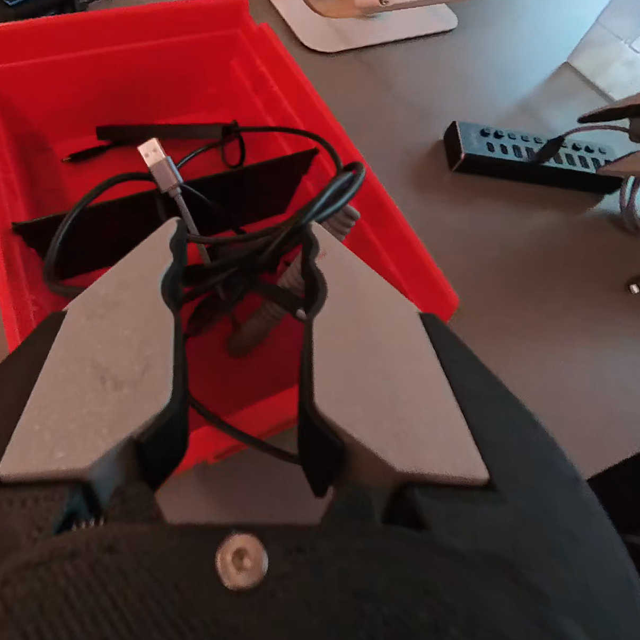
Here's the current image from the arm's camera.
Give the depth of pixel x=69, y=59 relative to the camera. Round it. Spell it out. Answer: twenty-six centimetres
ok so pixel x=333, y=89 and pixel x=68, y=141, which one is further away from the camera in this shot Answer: pixel x=333, y=89
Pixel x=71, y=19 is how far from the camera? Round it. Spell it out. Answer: twenty-four centimetres
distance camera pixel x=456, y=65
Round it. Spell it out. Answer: fifty centimetres
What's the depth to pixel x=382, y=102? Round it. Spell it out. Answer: forty-four centimetres
